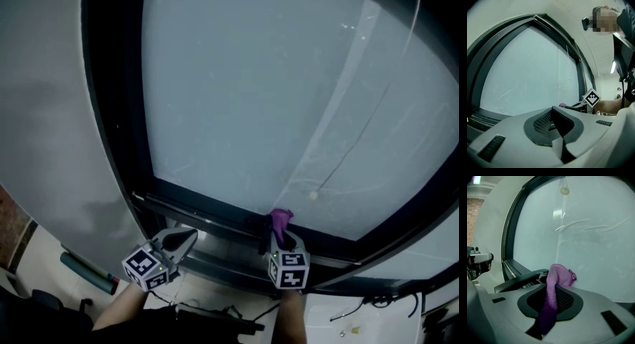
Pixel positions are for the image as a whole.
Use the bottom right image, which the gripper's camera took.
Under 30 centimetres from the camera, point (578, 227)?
yes
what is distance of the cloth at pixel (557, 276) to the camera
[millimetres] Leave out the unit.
112
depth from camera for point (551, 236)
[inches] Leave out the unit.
6.3
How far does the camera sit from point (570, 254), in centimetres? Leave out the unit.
13.0
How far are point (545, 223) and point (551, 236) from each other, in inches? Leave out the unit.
2.7
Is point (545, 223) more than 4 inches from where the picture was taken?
yes
